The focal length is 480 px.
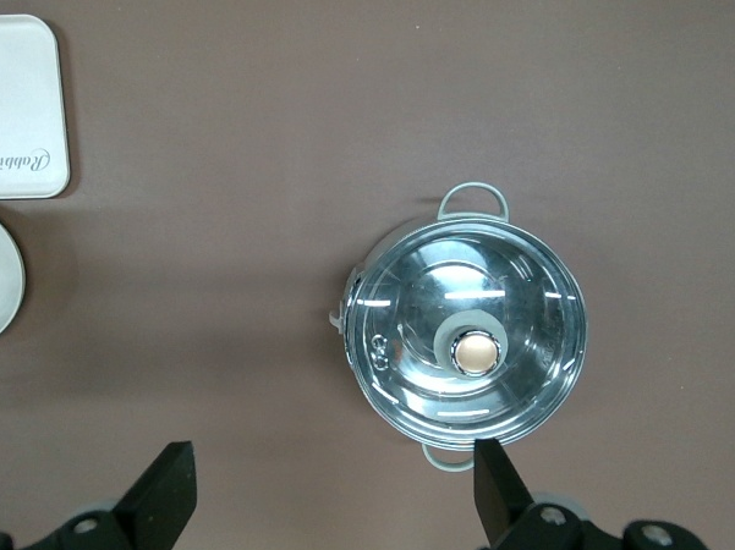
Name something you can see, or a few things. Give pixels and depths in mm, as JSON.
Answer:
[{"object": "pot", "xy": [467, 345], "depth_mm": 438}]

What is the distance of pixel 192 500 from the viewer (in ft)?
0.478

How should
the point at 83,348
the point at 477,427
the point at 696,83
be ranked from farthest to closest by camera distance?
the point at 83,348 → the point at 696,83 → the point at 477,427

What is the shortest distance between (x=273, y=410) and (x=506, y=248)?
366 millimetres

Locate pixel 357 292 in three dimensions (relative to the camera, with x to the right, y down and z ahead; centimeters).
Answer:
(-1.0, 1.8, 48.8)

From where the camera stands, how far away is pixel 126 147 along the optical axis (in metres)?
0.594

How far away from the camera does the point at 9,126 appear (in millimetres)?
591

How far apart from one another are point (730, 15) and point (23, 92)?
85.8 centimetres

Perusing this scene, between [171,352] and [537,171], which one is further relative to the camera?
[171,352]

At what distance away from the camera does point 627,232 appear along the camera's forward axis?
0.587m

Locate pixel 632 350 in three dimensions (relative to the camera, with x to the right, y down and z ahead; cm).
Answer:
(34.1, 9.7, 60.5)

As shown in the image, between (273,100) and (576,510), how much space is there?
26.25 inches

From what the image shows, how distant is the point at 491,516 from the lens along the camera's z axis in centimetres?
12.9

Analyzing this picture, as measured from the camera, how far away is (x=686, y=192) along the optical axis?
0.578 meters

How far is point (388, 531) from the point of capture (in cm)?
64.6

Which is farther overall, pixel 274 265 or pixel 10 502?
pixel 10 502

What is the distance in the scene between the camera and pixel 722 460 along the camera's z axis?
0.618 meters

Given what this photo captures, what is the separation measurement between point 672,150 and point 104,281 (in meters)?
0.735
